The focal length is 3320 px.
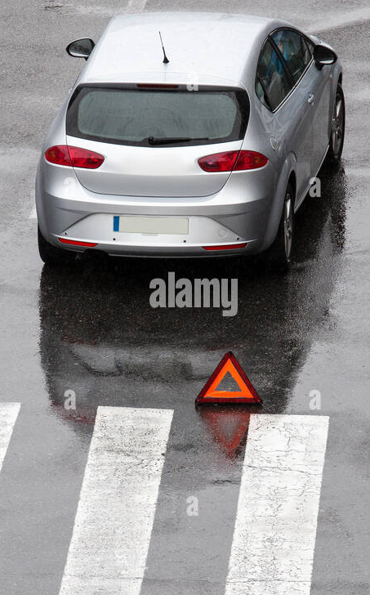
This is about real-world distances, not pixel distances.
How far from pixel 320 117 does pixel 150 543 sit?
9445 mm

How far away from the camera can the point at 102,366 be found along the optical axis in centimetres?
2331

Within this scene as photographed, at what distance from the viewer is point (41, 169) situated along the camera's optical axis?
25.1m

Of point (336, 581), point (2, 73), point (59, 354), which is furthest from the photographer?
point (2, 73)

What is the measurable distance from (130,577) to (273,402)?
3914 mm

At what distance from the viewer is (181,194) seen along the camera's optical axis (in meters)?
24.3

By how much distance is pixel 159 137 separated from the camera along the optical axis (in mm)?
24389

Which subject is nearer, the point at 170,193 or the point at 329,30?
the point at 170,193

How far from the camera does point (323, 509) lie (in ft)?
65.0

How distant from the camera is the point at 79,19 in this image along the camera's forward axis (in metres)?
36.0

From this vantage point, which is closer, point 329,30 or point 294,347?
point 294,347

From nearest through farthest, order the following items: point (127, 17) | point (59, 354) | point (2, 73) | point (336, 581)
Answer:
point (336, 581) < point (59, 354) < point (127, 17) < point (2, 73)

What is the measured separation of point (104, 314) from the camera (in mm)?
24845

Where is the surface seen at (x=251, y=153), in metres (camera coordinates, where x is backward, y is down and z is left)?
(-24.45, -1.06, -0.49)

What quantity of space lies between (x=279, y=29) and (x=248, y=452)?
7.22 m

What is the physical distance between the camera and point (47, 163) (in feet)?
81.8

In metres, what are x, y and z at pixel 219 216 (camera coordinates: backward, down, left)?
(-24.32, -0.59, -0.25)

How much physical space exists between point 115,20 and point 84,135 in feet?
10.5

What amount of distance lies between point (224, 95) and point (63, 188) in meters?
1.40

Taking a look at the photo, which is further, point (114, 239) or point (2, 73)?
point (2, 73)

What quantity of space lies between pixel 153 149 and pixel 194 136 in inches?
14.7

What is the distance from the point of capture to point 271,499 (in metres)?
20.0

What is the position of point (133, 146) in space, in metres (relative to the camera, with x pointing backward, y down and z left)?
(-24.34, -1.10, 0.38)
